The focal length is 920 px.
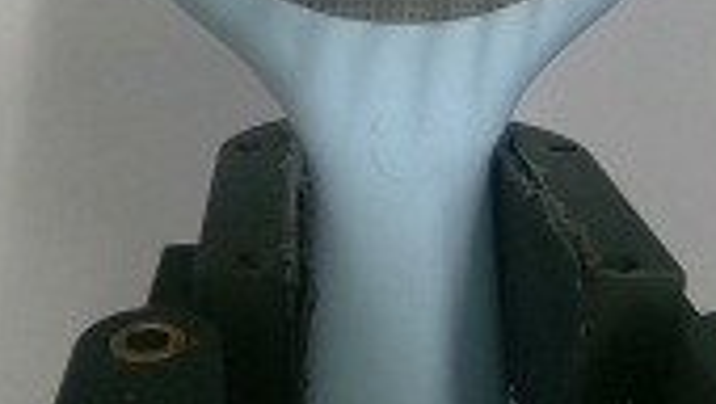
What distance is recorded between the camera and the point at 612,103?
0.21 meters

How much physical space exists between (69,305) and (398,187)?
0.439ft

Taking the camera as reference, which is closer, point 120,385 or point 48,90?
point 120,385

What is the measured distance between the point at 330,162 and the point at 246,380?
0.086 feet

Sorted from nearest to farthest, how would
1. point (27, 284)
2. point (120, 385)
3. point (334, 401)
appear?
1. point (120, 385)
2. point (334, 401)
3. point (27, 284)

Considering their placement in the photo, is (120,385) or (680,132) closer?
(120,385)

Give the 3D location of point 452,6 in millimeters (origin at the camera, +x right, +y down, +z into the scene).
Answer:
(10, -20, 92)

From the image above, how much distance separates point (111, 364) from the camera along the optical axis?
6.7 centimetres

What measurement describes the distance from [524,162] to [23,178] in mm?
149

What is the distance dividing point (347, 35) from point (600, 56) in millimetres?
132

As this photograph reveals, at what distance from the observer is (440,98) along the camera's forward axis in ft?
0.30

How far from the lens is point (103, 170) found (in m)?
0.21

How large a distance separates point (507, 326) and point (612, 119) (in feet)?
0.42

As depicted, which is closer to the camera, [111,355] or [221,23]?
[111,355]

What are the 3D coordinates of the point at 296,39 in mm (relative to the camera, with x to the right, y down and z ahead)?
(-6, -17, 92)

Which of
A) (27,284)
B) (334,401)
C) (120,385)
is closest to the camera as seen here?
(120,385)

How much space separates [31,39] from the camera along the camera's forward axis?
214mm

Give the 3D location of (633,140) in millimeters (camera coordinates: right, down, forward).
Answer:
(61, -14, 207)

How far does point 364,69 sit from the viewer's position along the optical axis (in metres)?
0.09

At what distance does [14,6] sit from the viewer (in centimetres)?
21.6

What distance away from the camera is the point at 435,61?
3.64 inches

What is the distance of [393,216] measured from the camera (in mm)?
91
